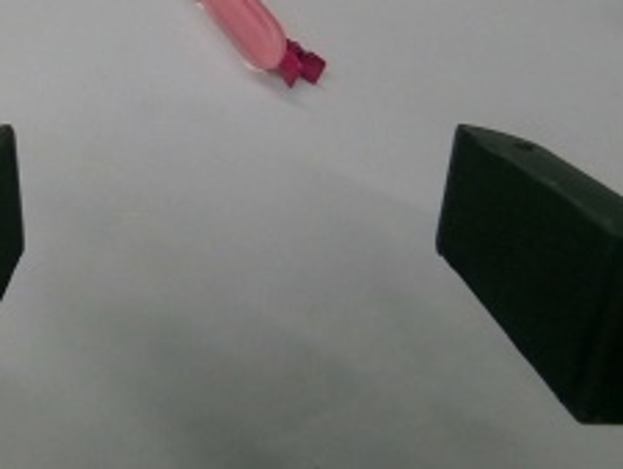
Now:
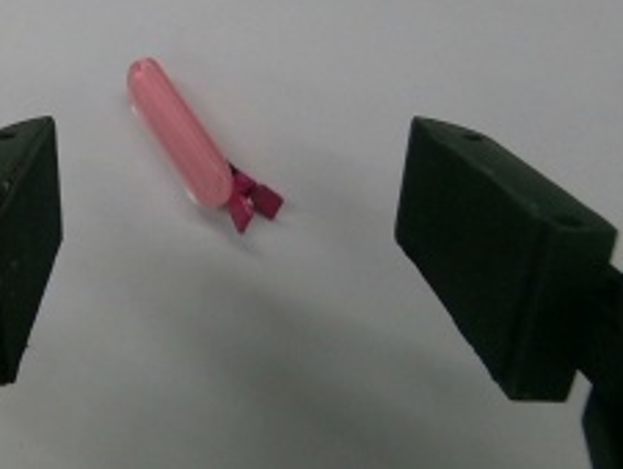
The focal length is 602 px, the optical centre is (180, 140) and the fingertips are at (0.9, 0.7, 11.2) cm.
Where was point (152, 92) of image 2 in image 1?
out of view
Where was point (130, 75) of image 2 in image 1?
out of view
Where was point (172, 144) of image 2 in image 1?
[234, 22]
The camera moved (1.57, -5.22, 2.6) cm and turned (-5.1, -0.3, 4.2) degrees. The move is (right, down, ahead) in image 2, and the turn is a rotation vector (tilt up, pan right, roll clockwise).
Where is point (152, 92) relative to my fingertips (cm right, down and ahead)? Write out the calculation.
In image 1: out of view, so can't triangulate
Estimated depth ≈ 15.3 cm
Right of the camera = (x − centre x) × depth / focal length = (152 − 180) × 15.3 / 602 = -0.7 cm
Down from the camera = (y − centre y) × depth / focal length = (92 − 140) × 15.3 / 602 = -1.2 cm
Offset = (right, down, depth) − fingertips = (-0.7, -1.2, 15.3) − (0.9, 0.7, 11.2) = (-1.6, -1.9, 4.1) cm
Between the fingers? no
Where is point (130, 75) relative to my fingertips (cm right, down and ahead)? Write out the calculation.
In image 1: out of view, so can't triangulate
Estimated depth ≈ 15.8 cm
Right of the camera = (x − centre x) × depth / focal length = (130 − 180) × 15.8 / 602 = -1.3 cm
Down from the camera = (y − centre y) × depth / focal length = (75 − 140) × 15.8 / 602 = -1.7 cm
Offset = (right, down, depth) − fingertips = (-1.3, -1.7, 15.8) − (0.9, 0.7, 11.2) = (-2.2, -2.4, 4.6) cm
Between the fingers? no
